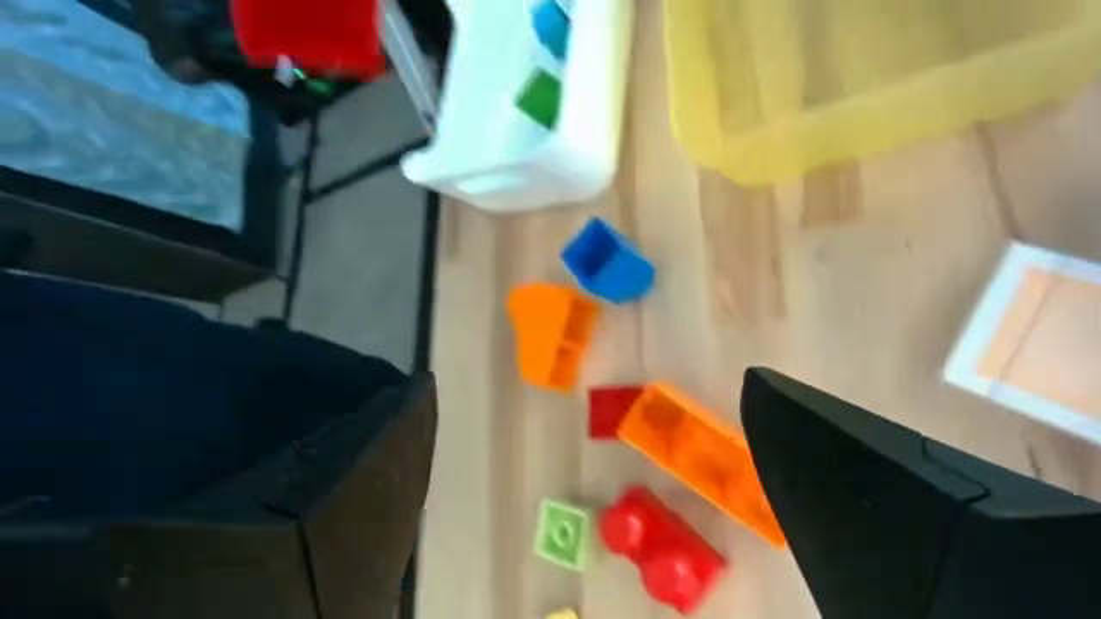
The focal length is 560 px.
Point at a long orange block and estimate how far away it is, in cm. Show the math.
Position in the image: (553, 312)
Opposite edges: (528, 381), (560, 286)
Apparent size = √((560 - 528)² + (381 - 286)²) = 100 px
Physical size ≈ 6.3 cm
Depth = focal length · physical size / apparent size = 560 · 6.3 / 100 = 35.3 cm
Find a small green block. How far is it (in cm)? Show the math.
Position in the image: (563, 525)
Opposite edges: (557, 565), (567, 504)
Apparent size = √((567 - 557)² + (565 - 504)²) = 62 px
Physical size ≈ 3.5 cm
Depth = focal length · physical size / apparent size = 560 · 3.5 / 62 = 31.6 cm
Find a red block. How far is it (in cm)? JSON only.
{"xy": [647, 533], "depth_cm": 28.7}
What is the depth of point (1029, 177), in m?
0.26
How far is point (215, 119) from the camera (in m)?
2.27
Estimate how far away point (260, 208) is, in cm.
231.9
